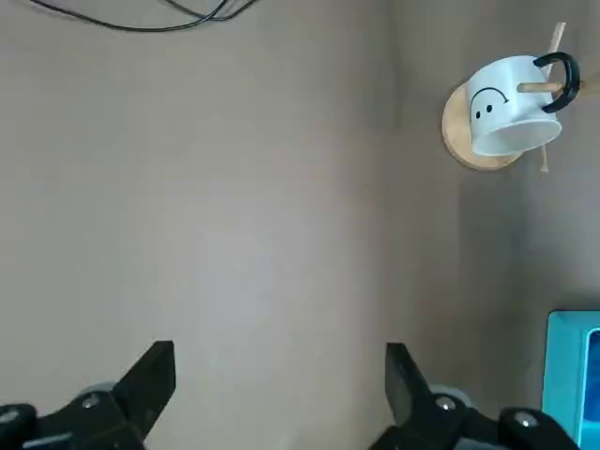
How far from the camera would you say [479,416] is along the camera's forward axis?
0.10 metres

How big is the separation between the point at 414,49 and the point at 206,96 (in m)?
0.35

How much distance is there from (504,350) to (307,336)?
1.159 ft

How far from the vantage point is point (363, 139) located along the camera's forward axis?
0.61 metres

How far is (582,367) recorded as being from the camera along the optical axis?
1.808ft

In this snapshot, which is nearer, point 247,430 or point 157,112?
point 157,112

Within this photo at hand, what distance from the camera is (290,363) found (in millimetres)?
652

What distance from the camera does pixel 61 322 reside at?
2.125 ft

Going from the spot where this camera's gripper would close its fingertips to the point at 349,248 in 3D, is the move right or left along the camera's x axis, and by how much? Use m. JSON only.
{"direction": "right", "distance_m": 0.090}

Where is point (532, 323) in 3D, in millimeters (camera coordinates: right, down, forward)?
(409, 166, 640)

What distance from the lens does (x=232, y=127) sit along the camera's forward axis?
60.8 cm

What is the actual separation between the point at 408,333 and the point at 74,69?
28.55 inches

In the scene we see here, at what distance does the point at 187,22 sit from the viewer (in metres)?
0.59

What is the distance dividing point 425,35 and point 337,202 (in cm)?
30.6

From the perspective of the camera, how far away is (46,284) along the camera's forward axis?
0.64 meters

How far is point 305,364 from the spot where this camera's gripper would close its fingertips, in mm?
532

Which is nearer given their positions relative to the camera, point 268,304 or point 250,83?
point 250,83

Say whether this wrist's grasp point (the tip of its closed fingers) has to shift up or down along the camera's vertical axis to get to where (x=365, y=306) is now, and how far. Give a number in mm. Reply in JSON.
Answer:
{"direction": "down", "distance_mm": 83}

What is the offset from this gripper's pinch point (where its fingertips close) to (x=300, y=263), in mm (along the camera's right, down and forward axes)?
(6, 8, 476)

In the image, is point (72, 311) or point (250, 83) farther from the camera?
point (72, 311)

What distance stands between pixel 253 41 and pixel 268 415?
0.65 metres

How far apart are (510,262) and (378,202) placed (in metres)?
0.25

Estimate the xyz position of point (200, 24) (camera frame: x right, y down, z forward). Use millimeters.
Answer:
(-166, -336, 590)

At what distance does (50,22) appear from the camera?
0.59 meters

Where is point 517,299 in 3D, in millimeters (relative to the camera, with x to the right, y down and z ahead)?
(381, 122, 635)
